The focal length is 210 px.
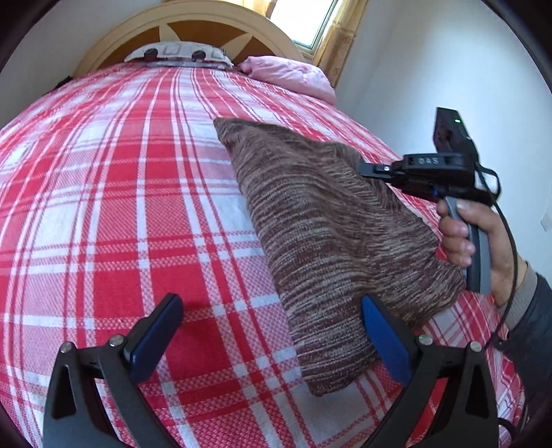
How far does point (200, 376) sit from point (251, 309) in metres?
0.056

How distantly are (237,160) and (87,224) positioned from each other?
14.7 cm

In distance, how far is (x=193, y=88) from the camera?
18.96 inches

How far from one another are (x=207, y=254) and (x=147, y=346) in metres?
0.088

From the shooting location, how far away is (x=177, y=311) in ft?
0.333

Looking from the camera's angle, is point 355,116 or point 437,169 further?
point 355,116

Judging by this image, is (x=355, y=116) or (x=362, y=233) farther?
(x=355, y=116)

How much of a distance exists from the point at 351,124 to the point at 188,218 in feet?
2.926

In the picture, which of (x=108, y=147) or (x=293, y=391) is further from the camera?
(x=108, y=147)

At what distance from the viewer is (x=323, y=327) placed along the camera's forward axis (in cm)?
10.7

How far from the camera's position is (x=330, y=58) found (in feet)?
4.054

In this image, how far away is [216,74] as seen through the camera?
29.36 inches

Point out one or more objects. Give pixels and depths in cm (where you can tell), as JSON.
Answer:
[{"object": "headboard", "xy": [193, 20]}, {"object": "brown striped knit garment", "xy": [331, 234], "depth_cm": 13.2}, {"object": "patterned pillow", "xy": [179, 53]}, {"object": "pink pillow", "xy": [289, 75], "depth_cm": 96.4}, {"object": "white wall", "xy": [448, 75]}]

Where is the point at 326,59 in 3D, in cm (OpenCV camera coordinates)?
(47.3, -144.6, 124.2)

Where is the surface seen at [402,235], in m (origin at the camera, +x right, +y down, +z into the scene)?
(0.135, 0.000, 0.184)

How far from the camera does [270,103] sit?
0.527 metres

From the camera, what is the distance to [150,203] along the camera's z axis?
0.159m

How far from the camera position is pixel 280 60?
976 mm
